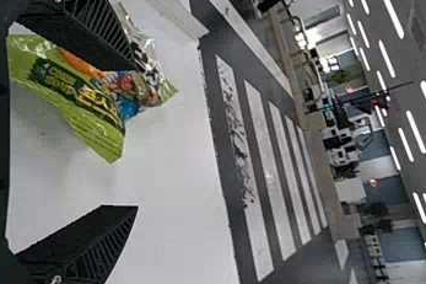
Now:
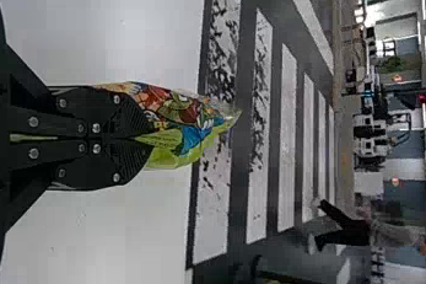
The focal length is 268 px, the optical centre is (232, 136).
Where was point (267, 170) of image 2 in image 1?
[259, 201]
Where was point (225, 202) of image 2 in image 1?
[229, 244]
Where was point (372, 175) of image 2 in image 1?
[351, 181]
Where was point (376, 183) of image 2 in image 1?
[357, 188]
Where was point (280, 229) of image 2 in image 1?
[285, 257]
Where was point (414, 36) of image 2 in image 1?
[351, 49]
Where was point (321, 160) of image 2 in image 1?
[303, 179]
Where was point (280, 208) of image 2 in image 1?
[279, 236]
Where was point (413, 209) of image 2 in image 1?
[394, 205]
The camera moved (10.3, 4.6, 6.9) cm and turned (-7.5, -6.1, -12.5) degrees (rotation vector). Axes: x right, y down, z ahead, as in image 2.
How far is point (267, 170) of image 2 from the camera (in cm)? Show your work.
In image 1: (259, 201)
Lens distortion: small
Without the rotation = (259, 201) rotated by (7.5, 6.1, 12.5) degrees = (276, 173)
Disparity in x = 276 − 267 = 9 px, too small to triangulate
Depth ≈ 273.4 cm
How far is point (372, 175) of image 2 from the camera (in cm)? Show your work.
In image 1: (351, 181)
Lens distortion: small
Without the rotation = (351, 181) rotated by (7.5, 6.1, 12.5) degrees = (375, 176)
Disparity in x = 375 − 372 = 3 px, too small to triangulate
Depth ≈ 769.0 cm
